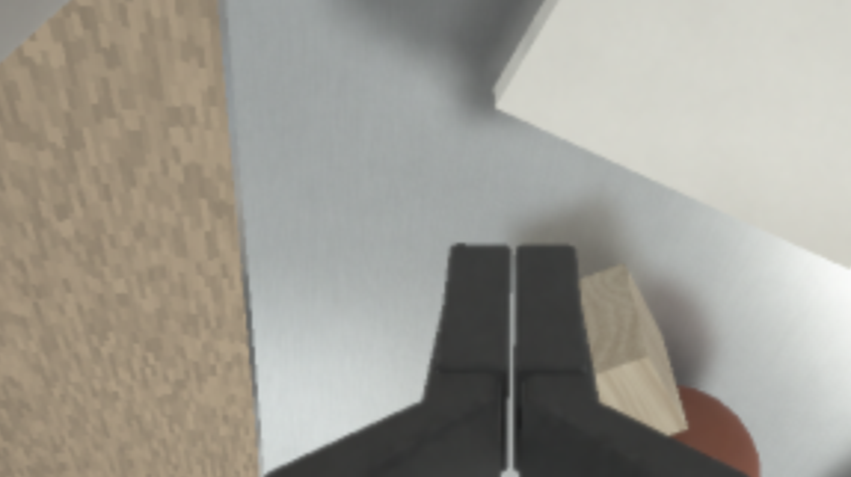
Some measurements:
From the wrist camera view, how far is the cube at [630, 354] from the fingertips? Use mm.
40 millimeters
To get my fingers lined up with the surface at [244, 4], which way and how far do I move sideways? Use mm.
45 millimeters left
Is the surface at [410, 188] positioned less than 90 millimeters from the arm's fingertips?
yes
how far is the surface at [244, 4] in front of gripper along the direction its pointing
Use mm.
35 millimeters
